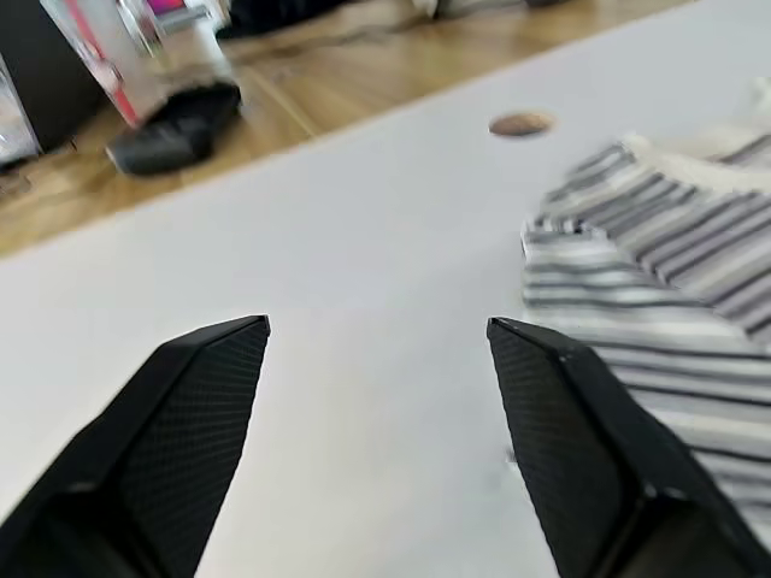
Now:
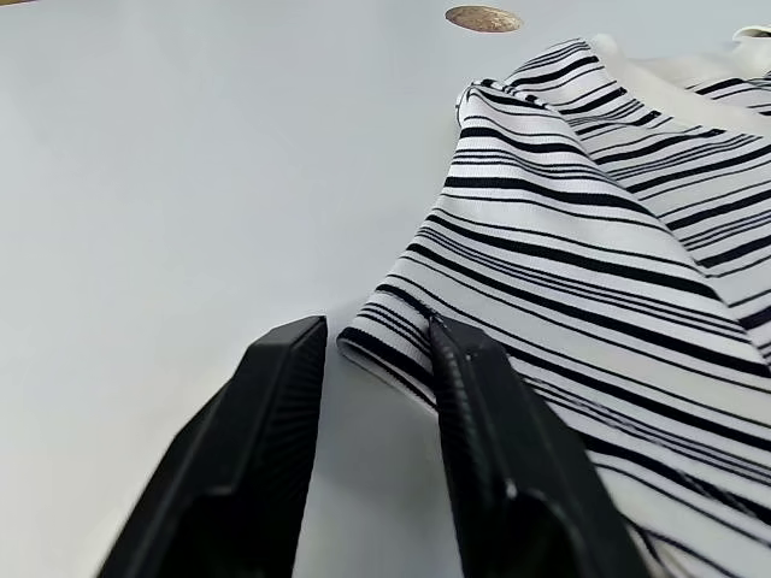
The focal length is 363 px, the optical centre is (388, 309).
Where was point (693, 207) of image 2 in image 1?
[740, 271]
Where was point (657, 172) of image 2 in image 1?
[702, 244]
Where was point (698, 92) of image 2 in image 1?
[729, 159]
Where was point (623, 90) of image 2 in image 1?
[661, 175]
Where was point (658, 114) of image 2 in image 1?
[692, 189]
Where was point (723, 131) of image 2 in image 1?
[754, 192]
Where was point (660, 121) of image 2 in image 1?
[695, 194]
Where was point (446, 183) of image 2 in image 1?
[528, 289]
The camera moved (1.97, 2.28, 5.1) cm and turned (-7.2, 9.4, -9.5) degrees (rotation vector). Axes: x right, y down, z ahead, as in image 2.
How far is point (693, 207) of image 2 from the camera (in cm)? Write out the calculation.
In image 1: (740, 271)
Lens distortion: small
With the camera's turn undone = (740, 271) rotated by (7.2, -9.4, 9.5) degrees = (647, 280)
Disparity in y = 280 − 207 = 73 px
Pixels from centre = 280 − 309 = -29 px
Depth = (focal length × move down − pixels from centre × move ahead) ÷ disparity = (363 × 2.28 − (-29) × 5.1) ÷ 73 = (827.64 − (-147.9)) ÷ 73 = 975.54 ÷ 73 = 13.4 cm
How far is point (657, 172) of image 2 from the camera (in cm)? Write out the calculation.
In image 1: (702, 244)
Lens distortion: small
With the camera's turn undone = (702, 244) rotated by (7.2, -9.4, 9.5) degrees = (624, 250)
Disparity in y = 250 − 172 = 78 px
Pixels from centre = 250 − 309 = -59 px
Depth = (focal length × move down − pixels from centre × move ahead) ÷ disparity = (363 × 2.28 − (-59) × 5.1) ÷ 78 = (827.64 − (-300.9)) ÷ 78 = 1128.54 ÷ 78 = 14.5 cm
